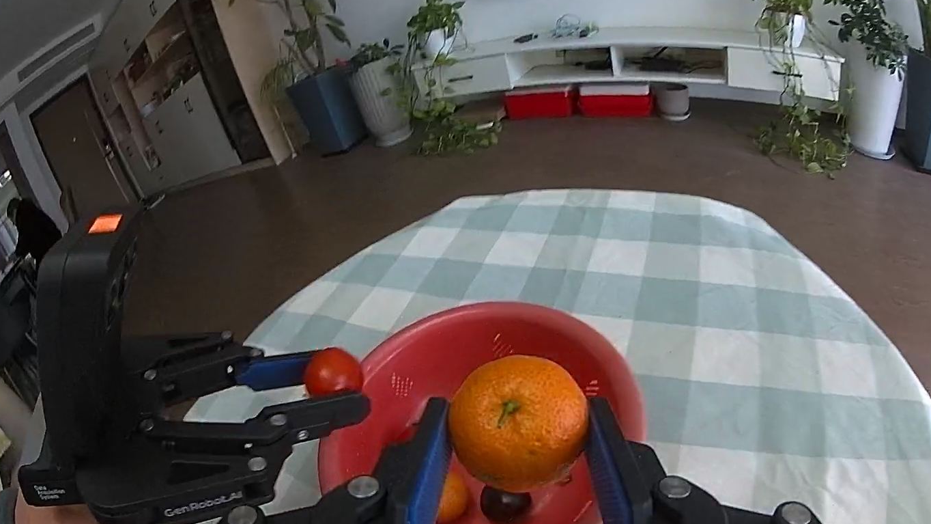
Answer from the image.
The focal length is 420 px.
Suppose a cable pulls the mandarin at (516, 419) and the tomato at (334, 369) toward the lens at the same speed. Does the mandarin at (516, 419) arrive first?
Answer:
Yes
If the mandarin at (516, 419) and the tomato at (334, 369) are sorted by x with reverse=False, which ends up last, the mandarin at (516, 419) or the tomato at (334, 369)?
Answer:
The mandarin
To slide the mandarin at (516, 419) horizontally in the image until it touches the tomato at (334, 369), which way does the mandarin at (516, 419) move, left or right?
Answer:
Left
